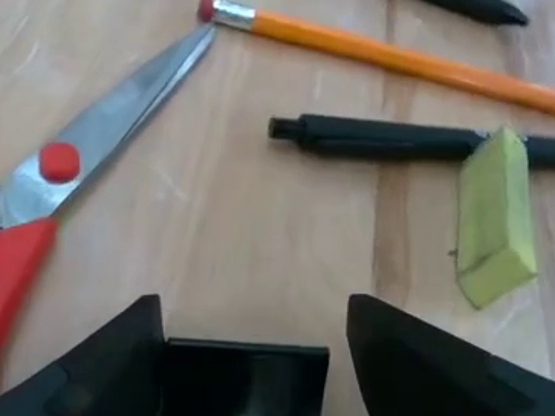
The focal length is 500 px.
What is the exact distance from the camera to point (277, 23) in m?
0.14

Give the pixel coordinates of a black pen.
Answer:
(464, 139)

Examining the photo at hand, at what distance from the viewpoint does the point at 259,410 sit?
8.8cm

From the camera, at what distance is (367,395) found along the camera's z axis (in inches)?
3.54

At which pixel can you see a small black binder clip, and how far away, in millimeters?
(242, 389), 88 millimeters

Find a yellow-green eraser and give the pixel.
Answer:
(496, 213)

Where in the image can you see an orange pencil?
(447,69)

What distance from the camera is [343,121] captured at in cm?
12.5

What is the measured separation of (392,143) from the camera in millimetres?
128
